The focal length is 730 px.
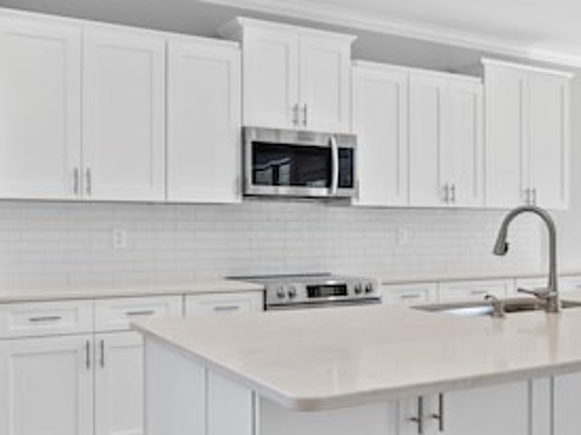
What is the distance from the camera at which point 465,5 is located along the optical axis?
464cm

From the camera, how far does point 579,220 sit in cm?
601

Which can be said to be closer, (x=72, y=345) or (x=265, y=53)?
(x=72, y=345)

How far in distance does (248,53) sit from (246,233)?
108 cm

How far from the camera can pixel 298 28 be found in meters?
4.28

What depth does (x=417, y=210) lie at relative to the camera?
5.17 meters

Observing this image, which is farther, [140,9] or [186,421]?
[140,9]

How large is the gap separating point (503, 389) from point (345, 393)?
718mm

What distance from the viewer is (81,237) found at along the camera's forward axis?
4048 mm

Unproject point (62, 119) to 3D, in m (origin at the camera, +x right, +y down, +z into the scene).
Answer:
(-1.13, -0.49, 3.70)

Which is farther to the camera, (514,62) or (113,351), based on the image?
(514,62)

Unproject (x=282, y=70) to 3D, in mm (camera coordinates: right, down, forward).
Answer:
(-42, -855, 4257)

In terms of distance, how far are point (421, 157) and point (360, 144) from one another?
1.58ft

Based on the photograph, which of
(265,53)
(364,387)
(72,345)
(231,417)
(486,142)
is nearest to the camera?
(364,387)

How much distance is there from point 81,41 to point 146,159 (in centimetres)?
67

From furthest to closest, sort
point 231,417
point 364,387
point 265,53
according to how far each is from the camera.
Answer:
point 265,53
point 231,417
point 364,387

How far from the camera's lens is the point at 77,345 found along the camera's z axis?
3490mm

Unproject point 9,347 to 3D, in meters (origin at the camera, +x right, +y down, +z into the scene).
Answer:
(-1.26, 0.59, 3.36)

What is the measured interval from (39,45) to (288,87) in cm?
137

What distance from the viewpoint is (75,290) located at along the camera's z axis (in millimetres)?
3629

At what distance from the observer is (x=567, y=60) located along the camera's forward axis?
5981 millimetres

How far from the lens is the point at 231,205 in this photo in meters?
4.45

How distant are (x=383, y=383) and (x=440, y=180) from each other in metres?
3.60
